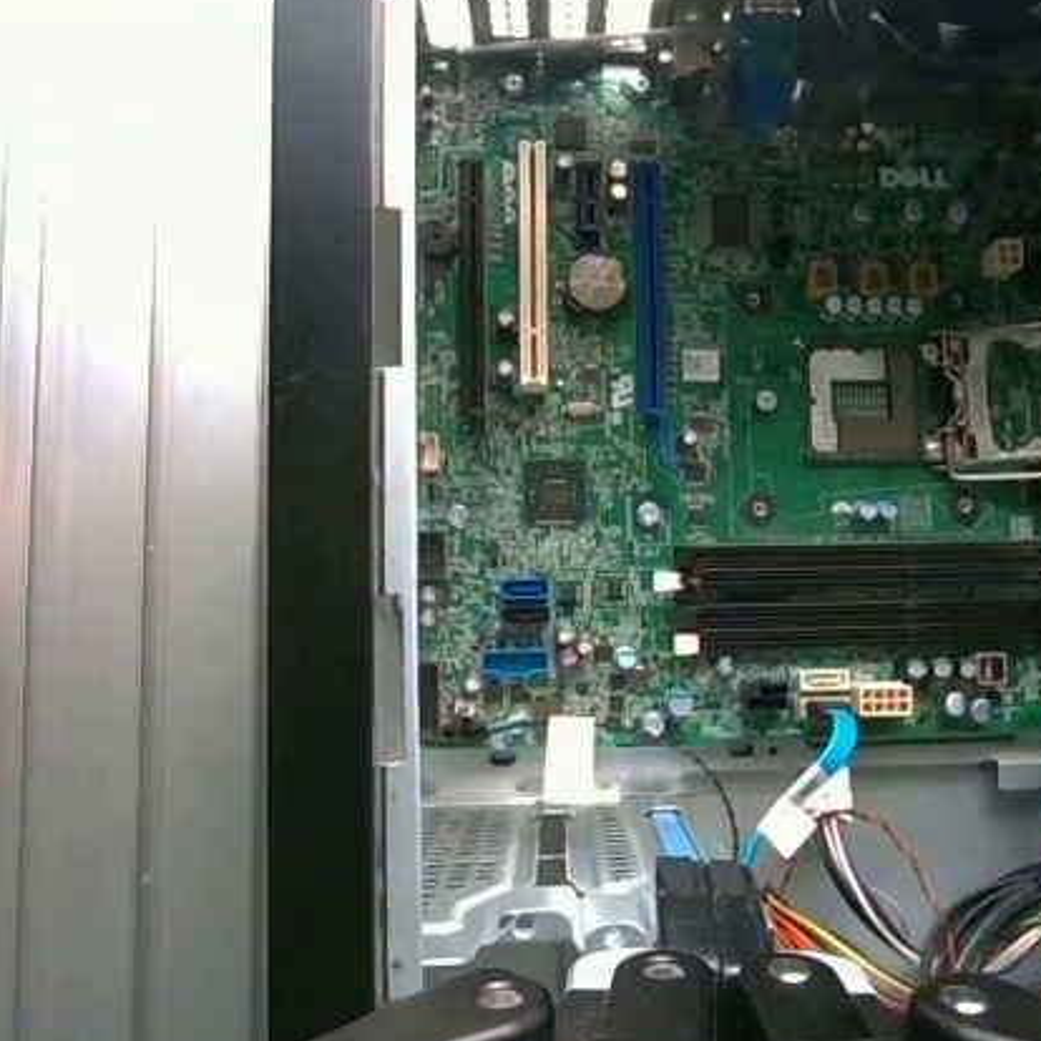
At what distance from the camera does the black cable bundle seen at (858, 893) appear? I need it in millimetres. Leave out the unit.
324

